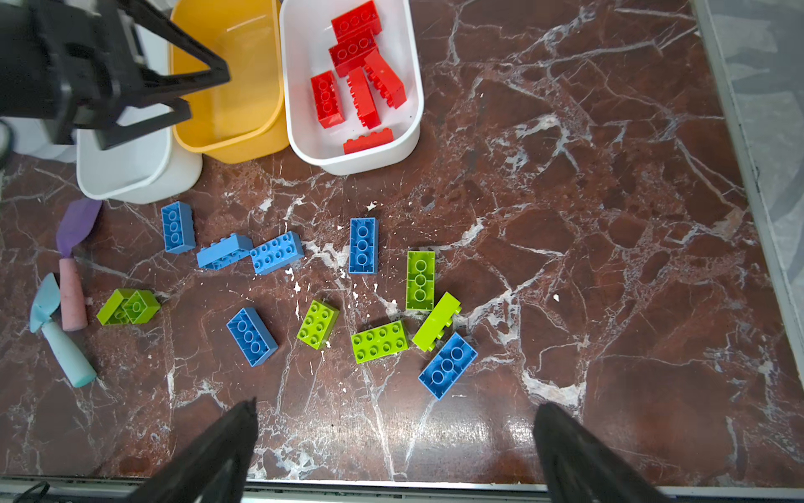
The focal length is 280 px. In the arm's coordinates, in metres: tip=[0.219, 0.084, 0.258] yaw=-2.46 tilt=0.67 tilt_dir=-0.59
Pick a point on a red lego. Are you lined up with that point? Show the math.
Red lego: at (383, 77)
Where the gripper would land if lowered straight down: (434, 338)
Error right in the picture ≈ -0.054 m
Error up in the picture ≈ 0.298 m
Picture right, in the arm's axes = (cos(yaw), sin(yaw)) = (cos(-2.46), sin(-2.46)) = (-0.777, -0.630)
Picture up, in the arm's axes = (-sin(yaw), cos(yaw)) = (0.630, -0.777)
Move = error right × picture right + error up × picture up = -0.054 × (-0.777, -0.630) + 0.298 × (0.630, -0.777) = (0.230, -0.198) m
Goal = tip + move = (0.219, 0.084) + (0.230, -0.198) = (0.449, -0.114) m
Distance to move = √(0.230² + (-0.198)²) = 0.303 m
Lined up (within 0.02 m)? 0.303 ≥ 0.02, so no
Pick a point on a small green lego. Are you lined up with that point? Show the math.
Small green lego: at (322, 315)
Where the gripper would land if lowered straight down: (434, 338)
Error right in the picture ≈ -0.134 m
Error up in the picture ≈ 0.022 m
Picture right, in the arm's axes = (cos(yaw), sin(yaw)) = (cos(-2.46), sin(-2.46)) = (-0.777, -0.630)
Picture up, in the arm's axes = (-sin(yaw), cos(yaw)) = (0.630, -0.777)
Move = error right × picture right + error up × picture up = -0.134 × (-0.777, -0.630) + 0.022 × (0.630, -0.777) = (0.118, 0.067) m
Goal = tip + move = (0.219, 0.084) + (0.118, 0.067) = (0.337, 0.151) m
Distance to move = √(0.118² + 0.067²) = 0.136 m
Lined up (within 0.02 m)? 0.136 ≥ 0.02, so no
